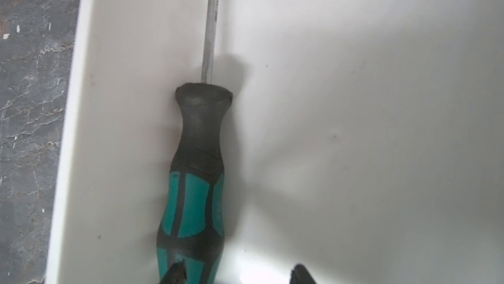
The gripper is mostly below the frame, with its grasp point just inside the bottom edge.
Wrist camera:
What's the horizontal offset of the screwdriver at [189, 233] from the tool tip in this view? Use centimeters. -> Probably 2.3 cm to the left.
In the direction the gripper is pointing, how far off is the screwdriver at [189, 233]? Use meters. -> 0.014 m forward.
